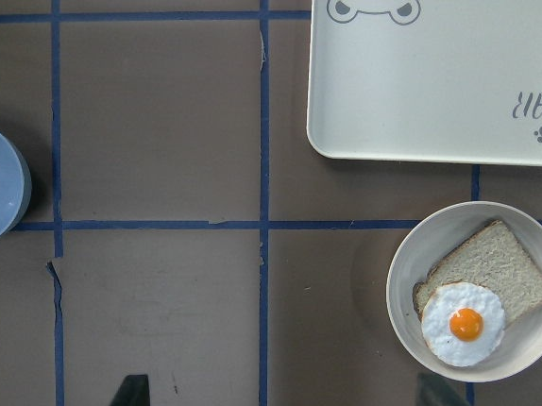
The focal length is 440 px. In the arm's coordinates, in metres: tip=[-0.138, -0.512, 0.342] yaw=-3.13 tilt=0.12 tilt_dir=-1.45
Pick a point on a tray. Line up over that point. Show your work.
Tray: at (430, 80)
Where the gripper would land: (263, 280)
Gap right in the image: about 0.193 m
Gap up in the image: about 0.224 m
Image right, in the arm's axes = (cos(yaw), sin(yaw)) = (cos(-3.13), sin(-3.13)) = (-1.000, -0.012)
Image up, in the arm's axes = (-sin(yaw), cos(yaw)) = (0.012, -1.000)
Move = gap right * image right + gap up * image up = 0.193 * (-1.000, -0.012) + 0.224 * (0.012, -1.000) = (-0.190, -0.226) m
Target = tip + move = (-0.138, -0.512) + (-0.190, -0.226) = (-0.328, -0.738) m
Length of the move = sqrt((-0.190)^2 + (-0.226)^2) = 0.295 m
Lined up before moving (within 0.02 m)? 0.295 >= 0.02, so no
